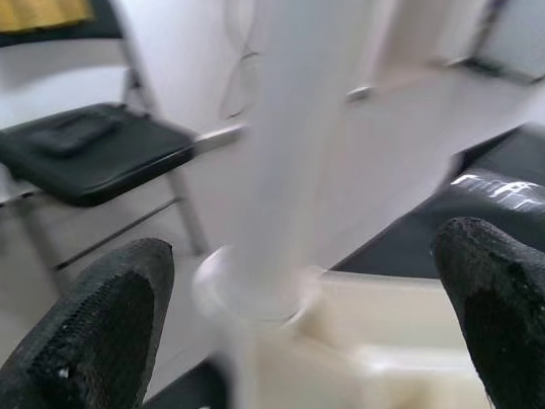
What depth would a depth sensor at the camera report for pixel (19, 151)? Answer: 89.0 cm
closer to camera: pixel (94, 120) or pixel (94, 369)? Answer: pixel (94, 369)
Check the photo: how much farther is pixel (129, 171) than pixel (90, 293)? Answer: 83.1 cm
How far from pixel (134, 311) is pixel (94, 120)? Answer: 103.4 cm
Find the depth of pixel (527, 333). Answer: 6.8 cm
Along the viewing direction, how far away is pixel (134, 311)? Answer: 7.9 cm
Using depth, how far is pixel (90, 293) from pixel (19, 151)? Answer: 97.8 cm
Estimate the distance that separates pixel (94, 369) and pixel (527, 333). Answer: 7.0 cm
